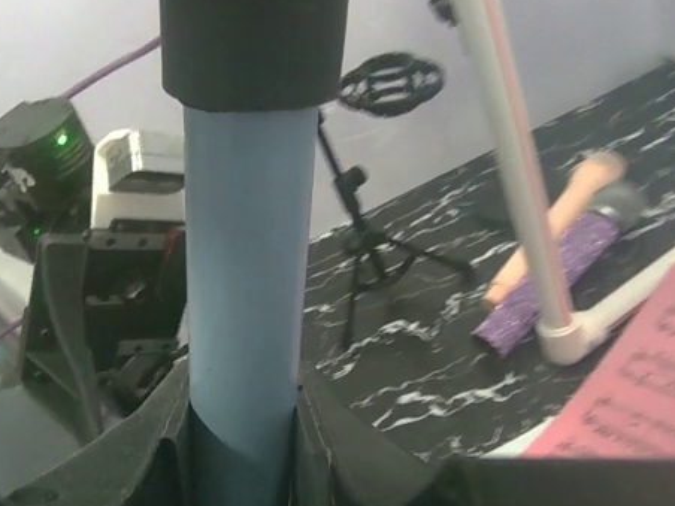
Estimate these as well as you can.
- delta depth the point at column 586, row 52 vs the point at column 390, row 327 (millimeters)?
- Close to 228 mm.
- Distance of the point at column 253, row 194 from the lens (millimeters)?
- It's about 89 mm away.
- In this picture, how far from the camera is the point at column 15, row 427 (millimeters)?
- Around 846 mm.
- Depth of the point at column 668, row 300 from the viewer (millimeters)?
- The camera is 605 mm from the point at column 668, row 300.
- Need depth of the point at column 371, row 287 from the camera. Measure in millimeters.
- I'd say 795 mm.
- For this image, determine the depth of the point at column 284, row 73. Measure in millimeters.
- That's 83 mm.
